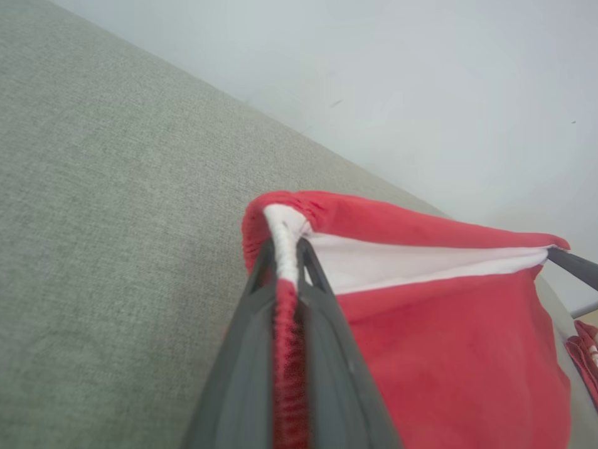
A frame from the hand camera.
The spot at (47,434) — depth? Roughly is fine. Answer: Approximately 0.08 meters.
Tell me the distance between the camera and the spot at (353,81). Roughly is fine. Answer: The depth is 0.45 meters.
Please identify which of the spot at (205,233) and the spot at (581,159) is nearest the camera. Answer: The closer one is the spot at (205,233).
